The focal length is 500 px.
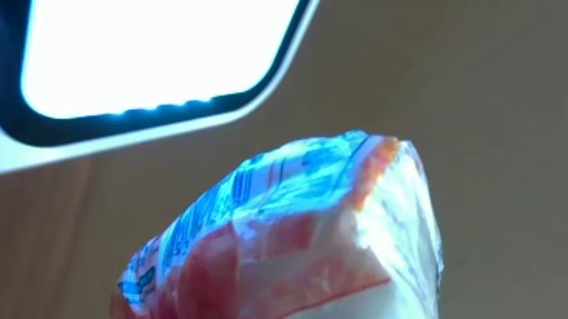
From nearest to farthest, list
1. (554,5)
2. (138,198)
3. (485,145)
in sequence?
(554,5)
(485,145)
(138,198)

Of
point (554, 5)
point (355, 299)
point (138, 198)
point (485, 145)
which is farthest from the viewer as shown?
point (138, 198)

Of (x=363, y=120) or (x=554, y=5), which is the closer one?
(x=554, y=5)

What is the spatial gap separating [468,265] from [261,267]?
0.717 feet

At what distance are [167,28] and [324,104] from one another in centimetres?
14.4

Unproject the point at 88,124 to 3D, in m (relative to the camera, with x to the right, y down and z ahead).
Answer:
(-0.041, -0.007, 0.112)

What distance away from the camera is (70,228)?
1.038 feet

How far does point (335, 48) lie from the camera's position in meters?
0.240

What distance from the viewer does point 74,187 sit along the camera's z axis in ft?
0.967

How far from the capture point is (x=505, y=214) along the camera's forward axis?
0.238 metres

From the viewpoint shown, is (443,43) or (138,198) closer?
(443,43)

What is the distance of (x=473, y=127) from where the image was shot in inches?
9.09

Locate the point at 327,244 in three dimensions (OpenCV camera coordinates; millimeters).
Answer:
(5, 10, 58)

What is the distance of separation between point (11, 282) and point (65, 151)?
21.3 centimetres

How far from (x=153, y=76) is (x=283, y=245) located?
71 millimetres

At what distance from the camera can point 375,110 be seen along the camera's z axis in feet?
0.796

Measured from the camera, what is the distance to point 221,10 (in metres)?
0.122

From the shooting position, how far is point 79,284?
333 millimetres

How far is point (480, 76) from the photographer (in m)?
0.223

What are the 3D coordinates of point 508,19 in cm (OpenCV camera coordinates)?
(9.8, -6.1, 21.3)

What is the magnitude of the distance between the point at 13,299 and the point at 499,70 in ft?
0.952

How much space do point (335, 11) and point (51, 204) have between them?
7.13 inches

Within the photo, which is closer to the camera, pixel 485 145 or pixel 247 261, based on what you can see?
pixel 247 261
